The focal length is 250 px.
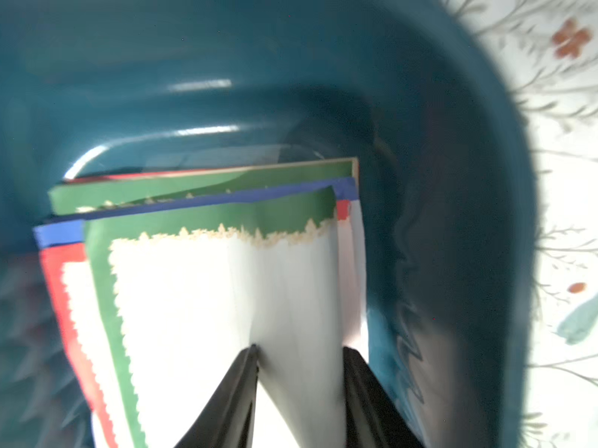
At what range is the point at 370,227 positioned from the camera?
107 millimetres

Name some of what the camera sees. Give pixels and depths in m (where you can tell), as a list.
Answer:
- shallow teal plastic box [226, 58]
- stationery paper [226, 290]: 0.102 m
- top green-edged sheet [187, 295]: 0.103 m

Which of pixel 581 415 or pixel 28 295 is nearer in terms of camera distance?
pixel 28 295

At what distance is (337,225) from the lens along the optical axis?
3.93 inches

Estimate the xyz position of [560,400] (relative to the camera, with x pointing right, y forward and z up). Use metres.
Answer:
(0.140, 0.134, -0.088)

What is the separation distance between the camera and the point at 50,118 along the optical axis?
0.09 metres

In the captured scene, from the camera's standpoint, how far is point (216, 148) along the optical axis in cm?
10.1

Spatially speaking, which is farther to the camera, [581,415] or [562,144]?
[581,415]

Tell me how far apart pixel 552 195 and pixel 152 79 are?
0.17 meters

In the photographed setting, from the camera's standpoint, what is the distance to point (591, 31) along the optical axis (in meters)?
0.10

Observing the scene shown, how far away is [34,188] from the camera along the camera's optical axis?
0.318 feet

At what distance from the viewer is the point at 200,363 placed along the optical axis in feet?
0.36

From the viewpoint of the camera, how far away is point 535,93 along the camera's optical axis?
0.339 feet

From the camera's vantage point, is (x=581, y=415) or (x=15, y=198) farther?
(x=581, y=415)

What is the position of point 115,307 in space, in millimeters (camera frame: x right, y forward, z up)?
(-76, 106, -32)

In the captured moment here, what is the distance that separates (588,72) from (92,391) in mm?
251

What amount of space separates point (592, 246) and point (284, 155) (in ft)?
0.49
